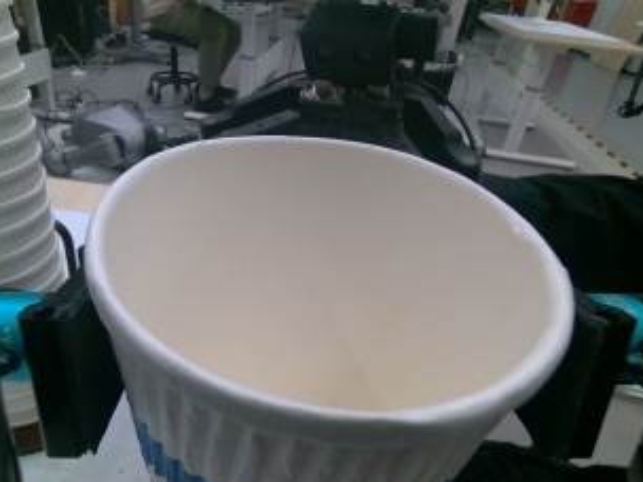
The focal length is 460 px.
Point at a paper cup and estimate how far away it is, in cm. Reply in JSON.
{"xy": [273, 343], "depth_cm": 11.8}
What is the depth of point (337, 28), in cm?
19.8
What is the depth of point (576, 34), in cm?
233.3
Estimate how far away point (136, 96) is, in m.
3.054
